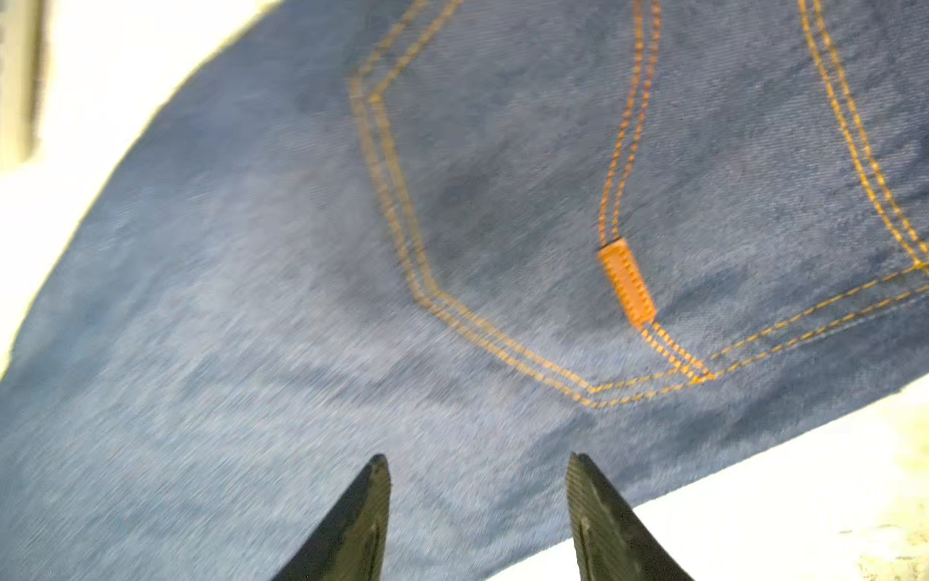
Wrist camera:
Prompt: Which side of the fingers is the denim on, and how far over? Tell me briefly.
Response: Probably 4 inches to the left.

